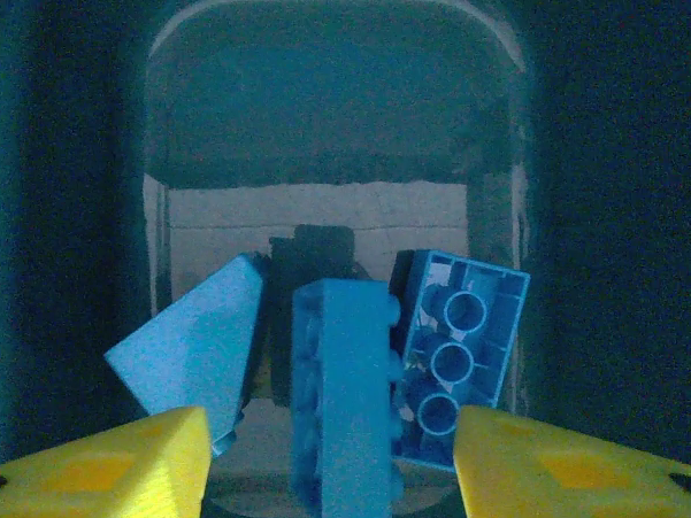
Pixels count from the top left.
### If objects are stored in an array ordered by image column, with index 0 at the left, which gets index 0: the light blue plastic brick seen at x=186, y=357 or the small blue brick seen at x=454, y=334?
The light blue plastic brick

### Which way in the image should the light blue plastic brick seen at x=186, y=357 be dragged so it ends up nearer the small blue brick seen at x=454, y=334, right or left?
Right

